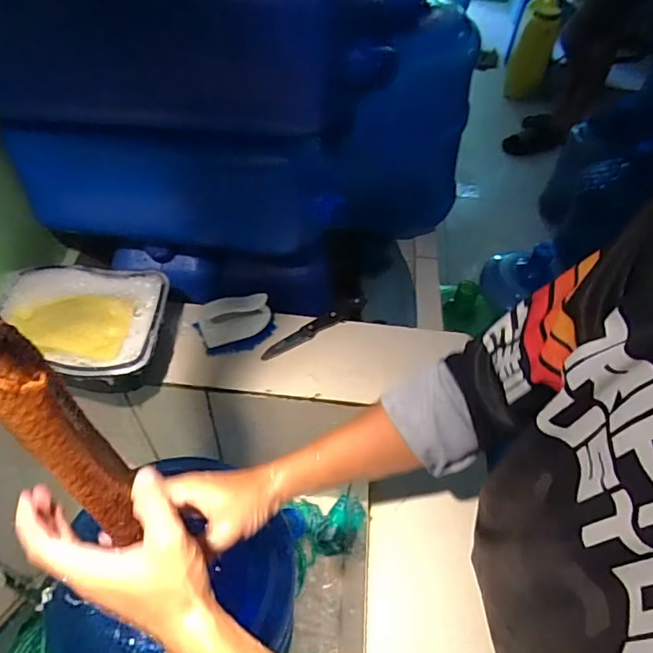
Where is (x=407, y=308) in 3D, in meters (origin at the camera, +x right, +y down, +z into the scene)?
(0.168, -0.037, 1.086)

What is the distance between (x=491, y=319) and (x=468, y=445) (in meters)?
1.00

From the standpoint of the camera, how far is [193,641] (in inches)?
13.12

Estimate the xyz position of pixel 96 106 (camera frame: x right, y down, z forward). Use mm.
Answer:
(-242, -231, 537)

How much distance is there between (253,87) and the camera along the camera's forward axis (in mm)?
527

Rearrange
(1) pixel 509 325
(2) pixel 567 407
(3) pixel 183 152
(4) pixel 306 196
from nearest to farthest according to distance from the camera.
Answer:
1. (2) pixel 567 407
2. (1) pixel 509 325
3. (3) pixel 183 152
4. (4) pixel 306 196

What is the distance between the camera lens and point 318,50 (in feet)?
1.67

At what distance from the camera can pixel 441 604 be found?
0.54 meters

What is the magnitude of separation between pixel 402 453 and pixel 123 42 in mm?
479

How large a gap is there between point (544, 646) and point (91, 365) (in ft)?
1.70

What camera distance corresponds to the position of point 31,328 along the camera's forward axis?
59.9 cm

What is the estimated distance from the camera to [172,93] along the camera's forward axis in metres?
0.53

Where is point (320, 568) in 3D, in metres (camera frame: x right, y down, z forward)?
(-0.010, 0.416, 0.887)

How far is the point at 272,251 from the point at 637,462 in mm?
533

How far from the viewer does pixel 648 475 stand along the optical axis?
263mm

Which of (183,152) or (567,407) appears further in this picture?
(183,152)

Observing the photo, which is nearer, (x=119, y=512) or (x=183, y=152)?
(x=119, y=512)

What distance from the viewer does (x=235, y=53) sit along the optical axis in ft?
1.67

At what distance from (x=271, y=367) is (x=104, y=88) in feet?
1.25

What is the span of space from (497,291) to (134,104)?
1.15 m

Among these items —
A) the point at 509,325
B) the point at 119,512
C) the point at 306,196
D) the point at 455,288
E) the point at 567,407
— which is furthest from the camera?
the point at 455,288

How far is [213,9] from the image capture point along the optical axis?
1.573 feet

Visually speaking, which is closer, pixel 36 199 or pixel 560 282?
pixel 560 282
